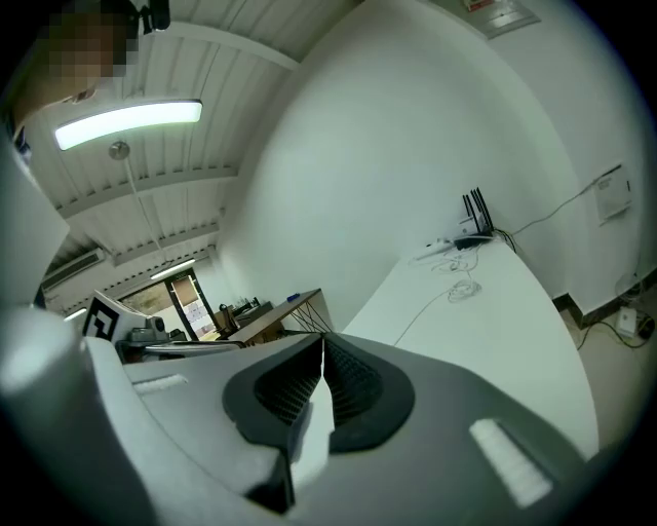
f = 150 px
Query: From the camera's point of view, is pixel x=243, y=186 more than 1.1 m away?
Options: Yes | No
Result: Yes
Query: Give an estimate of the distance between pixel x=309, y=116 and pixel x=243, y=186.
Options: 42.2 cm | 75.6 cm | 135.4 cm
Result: 135.4 cm
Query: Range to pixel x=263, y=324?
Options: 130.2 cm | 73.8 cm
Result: 130.2 cm
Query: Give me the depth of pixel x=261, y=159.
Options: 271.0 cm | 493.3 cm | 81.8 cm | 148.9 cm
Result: 148.9 cm
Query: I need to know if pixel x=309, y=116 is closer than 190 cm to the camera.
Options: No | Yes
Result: Yes
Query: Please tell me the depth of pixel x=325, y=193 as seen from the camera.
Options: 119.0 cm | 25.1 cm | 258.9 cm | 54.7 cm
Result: 119.0 cm
